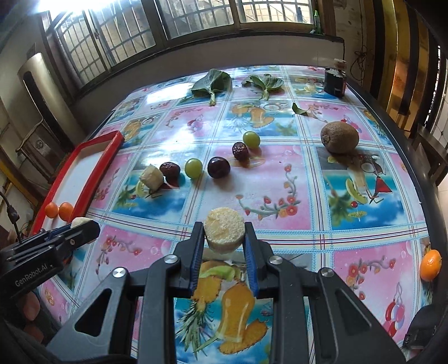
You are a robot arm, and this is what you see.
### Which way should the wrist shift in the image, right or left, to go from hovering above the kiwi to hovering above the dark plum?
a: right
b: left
b

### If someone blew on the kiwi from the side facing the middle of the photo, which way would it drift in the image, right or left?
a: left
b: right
b

